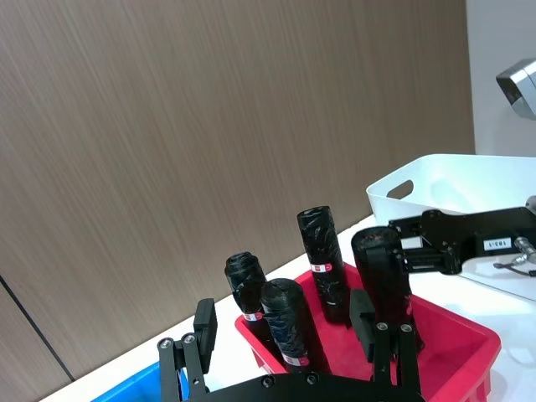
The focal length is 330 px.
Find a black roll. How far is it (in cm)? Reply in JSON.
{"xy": [315, 221], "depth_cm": 42.4}
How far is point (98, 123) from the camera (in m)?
0.470
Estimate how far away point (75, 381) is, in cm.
51.5
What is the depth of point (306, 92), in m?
0.610
